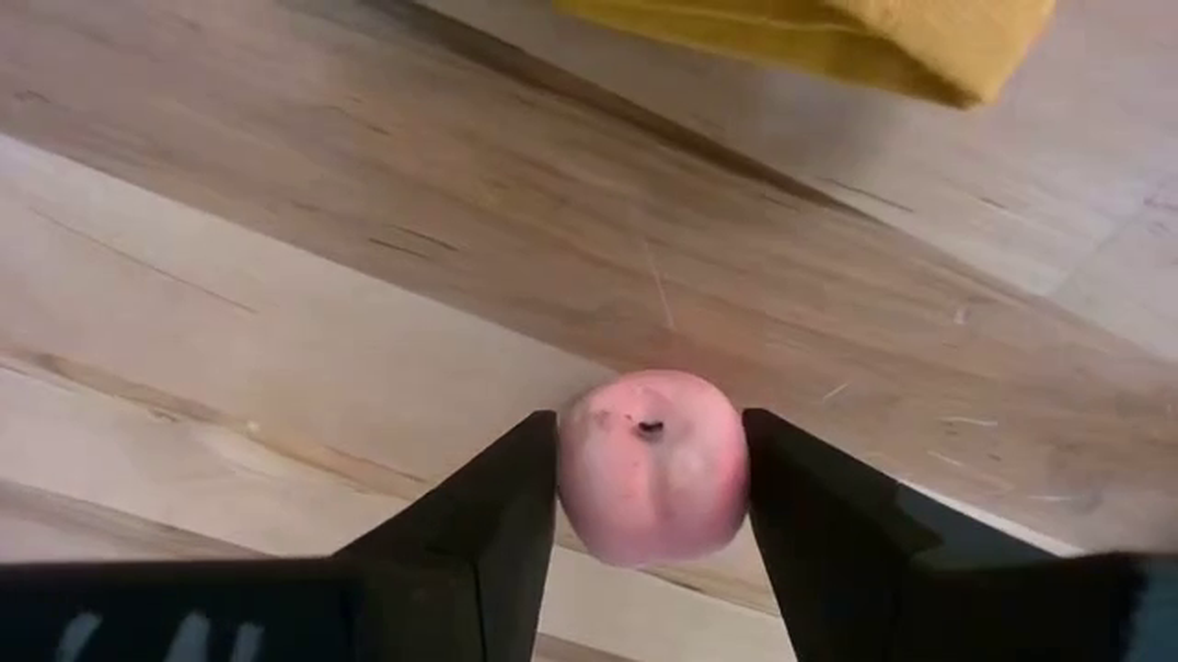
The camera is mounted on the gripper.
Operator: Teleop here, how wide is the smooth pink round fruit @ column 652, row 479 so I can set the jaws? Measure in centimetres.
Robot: 2.9 centimeters
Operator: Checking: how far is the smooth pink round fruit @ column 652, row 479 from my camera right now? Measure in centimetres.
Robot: 8.9 centimeters
